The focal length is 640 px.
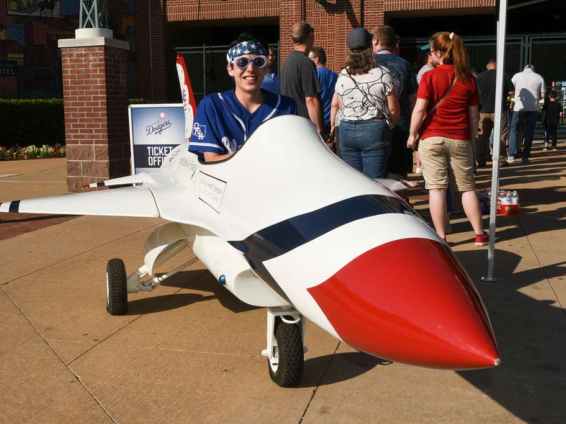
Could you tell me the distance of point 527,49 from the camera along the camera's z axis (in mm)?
20769

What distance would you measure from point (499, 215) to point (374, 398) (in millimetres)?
5368

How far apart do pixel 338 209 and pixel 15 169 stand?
1271 centimetres

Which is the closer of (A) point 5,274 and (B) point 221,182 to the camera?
(B) point 221,182

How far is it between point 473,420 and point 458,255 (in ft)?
10.6

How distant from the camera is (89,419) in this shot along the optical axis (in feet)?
10.3

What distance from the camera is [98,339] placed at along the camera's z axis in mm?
4232

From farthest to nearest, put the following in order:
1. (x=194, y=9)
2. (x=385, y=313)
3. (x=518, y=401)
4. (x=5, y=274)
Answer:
(x=194, y=9), (x=5, y=274), (x=518, y=401), (x=385, y=313)

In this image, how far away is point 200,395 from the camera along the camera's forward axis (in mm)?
3407

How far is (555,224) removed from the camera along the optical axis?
7.58 m

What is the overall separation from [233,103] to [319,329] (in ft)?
5.38

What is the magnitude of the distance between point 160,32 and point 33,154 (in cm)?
900

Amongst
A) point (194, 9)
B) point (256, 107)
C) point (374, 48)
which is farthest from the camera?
point (194, 9)

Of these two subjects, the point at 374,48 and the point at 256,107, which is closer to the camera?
the point at 256,107

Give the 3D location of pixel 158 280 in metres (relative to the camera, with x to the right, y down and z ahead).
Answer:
(-0.94, 0.52, 4.86)

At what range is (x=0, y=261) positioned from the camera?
20.2 feet

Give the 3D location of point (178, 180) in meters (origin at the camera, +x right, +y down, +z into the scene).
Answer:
(-0.76, -0.23, 4.64)

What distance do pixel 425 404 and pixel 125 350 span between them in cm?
188

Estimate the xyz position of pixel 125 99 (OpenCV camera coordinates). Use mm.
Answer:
(-2604, -1873, 10610)

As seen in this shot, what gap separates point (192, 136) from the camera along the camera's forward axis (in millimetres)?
4246

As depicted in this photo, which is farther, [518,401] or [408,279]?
[518,401]

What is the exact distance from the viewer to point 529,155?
50.6 feet

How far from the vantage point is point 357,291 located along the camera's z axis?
8.27ft
